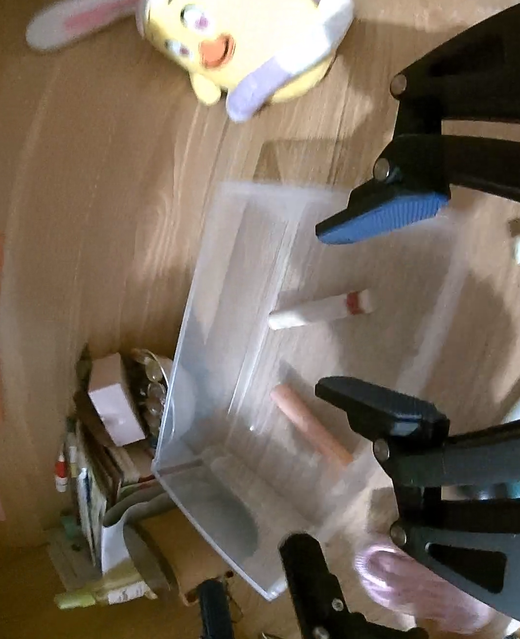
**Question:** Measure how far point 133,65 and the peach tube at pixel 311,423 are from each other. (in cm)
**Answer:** The direct distance between point 133,65 and the peach tube at pixel 311,423 works out to 37.4 cm.

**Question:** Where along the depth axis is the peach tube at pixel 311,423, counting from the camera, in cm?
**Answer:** The peach tube at pixel 311,423 lies at roughly 21.8 cm from the camera.

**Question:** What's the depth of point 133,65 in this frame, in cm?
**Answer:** The distance from the camera to point 133,65 is 20.4 cm.

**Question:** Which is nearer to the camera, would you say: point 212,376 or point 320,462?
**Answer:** In this photo, of point 212,376 and point 320,462, the one closer to the camera is point 320,462.

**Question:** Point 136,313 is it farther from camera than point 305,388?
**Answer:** yes

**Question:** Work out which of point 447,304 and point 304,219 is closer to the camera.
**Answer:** Of the two, point 447,304 and point 304,219, the one nearest the camera is point 447,304.

